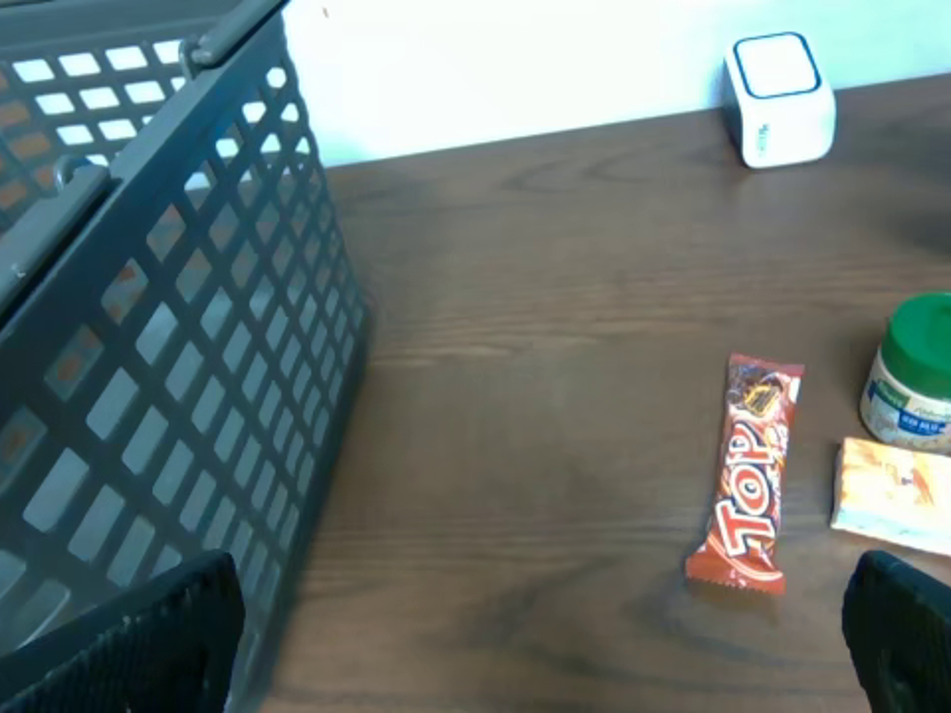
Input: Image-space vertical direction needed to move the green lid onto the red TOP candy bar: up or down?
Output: down
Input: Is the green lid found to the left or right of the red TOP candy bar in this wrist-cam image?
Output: right
